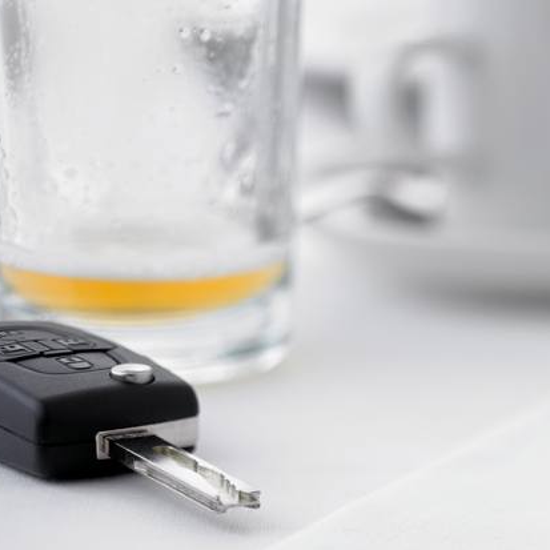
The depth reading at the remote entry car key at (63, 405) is 50.7 centimetres.
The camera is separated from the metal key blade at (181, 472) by 50.3 centimetres.
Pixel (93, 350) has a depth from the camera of 54.1 centimetres.
